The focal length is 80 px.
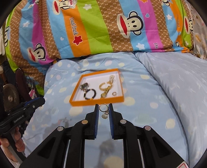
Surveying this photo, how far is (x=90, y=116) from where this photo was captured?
8.8cm

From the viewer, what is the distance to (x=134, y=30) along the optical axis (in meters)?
0.420

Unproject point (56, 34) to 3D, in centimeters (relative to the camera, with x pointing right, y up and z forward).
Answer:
(-36.7, 40.3, 43.4)

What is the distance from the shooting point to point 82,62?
1.847 ft

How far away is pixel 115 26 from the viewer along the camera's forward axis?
41.3 cm

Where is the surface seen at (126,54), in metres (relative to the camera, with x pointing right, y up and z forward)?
(0.155, 0.216, 0.497)

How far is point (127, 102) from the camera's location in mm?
262

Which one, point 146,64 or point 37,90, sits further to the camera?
point 37,90

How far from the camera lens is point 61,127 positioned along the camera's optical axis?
0.063 meters

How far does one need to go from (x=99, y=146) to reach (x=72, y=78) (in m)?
0.410

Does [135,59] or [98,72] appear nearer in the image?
[98,72]

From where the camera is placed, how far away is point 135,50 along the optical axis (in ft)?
1.711

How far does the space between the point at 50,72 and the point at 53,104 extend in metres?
0.398

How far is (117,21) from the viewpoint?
0.396 meters

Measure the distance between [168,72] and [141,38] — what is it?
341 millimetres

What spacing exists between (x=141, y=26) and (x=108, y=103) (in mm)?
551

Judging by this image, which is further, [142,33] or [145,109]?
[142,33]

